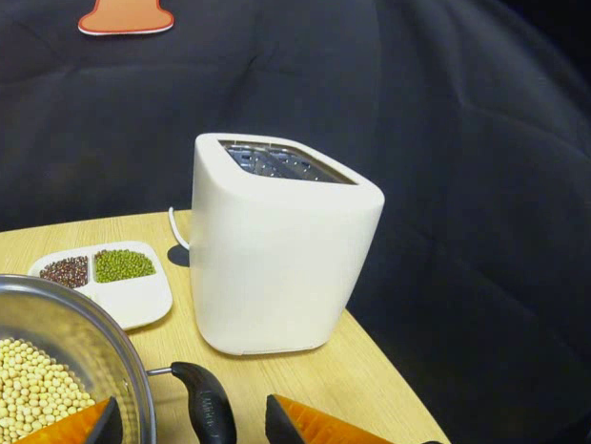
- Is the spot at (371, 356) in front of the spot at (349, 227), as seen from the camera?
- no
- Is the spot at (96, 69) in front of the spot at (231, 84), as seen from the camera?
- yes
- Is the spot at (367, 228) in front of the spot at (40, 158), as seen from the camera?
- yes
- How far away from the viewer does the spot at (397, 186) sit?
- approximately 61.8cm
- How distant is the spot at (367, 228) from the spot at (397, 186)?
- approximately 46.1cm
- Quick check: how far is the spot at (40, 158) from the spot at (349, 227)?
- approximately 48.6cm
